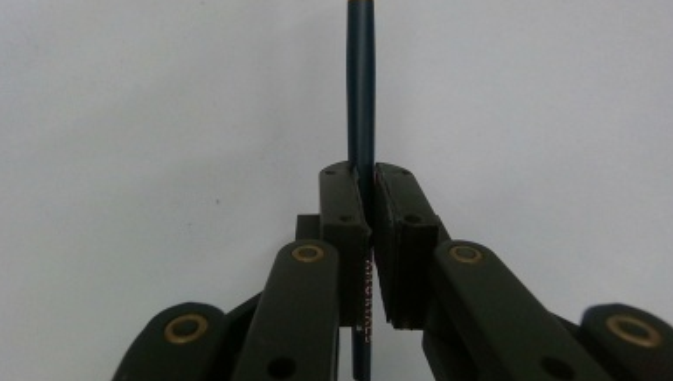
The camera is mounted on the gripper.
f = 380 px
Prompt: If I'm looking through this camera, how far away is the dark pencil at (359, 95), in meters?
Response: about 0.093 m

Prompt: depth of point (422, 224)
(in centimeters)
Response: about 7.9 cm

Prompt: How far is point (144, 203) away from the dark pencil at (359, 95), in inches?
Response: about 3.5 in

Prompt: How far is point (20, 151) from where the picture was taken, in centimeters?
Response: about 13.1 cm

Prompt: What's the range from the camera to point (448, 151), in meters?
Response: about 0.150 m

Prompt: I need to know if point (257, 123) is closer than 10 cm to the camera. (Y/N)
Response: N

